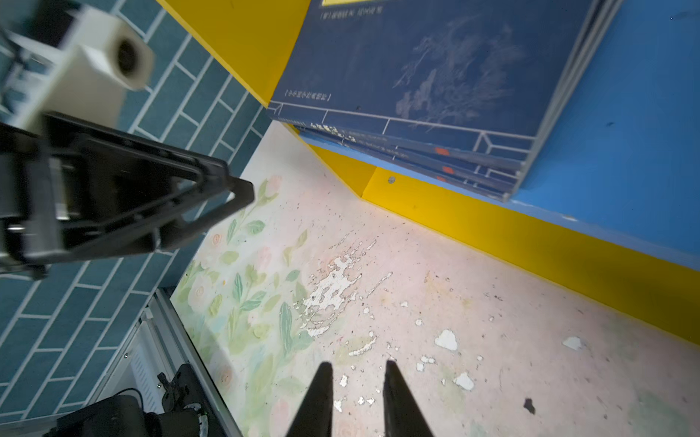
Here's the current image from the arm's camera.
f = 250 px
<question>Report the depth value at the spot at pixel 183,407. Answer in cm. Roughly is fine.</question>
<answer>It's roughly 37 centimetres from the lens.</answer>
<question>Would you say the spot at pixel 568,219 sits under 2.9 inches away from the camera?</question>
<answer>no</answer>
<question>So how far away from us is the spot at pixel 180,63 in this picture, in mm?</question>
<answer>That's 452 millimetres.</answer>
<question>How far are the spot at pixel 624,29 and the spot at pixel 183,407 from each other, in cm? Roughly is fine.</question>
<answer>Just about 58 centimetres.</answer>
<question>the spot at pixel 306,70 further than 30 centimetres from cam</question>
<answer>no</answer>
